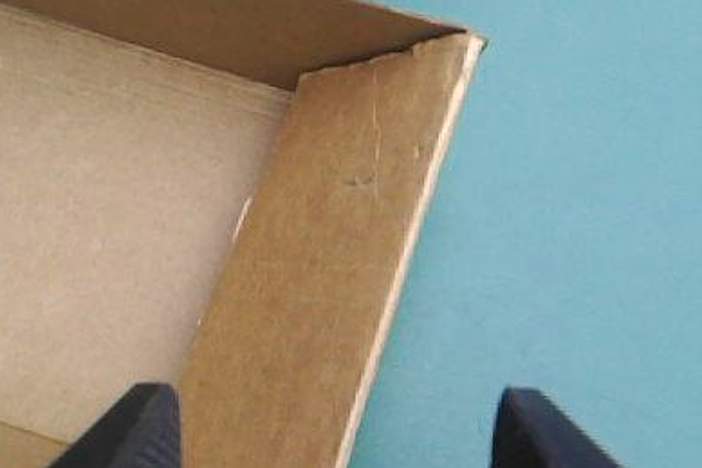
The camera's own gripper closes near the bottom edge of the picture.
Give the lateral move that would center the gripper on the box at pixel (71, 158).
left by 0.115 meters
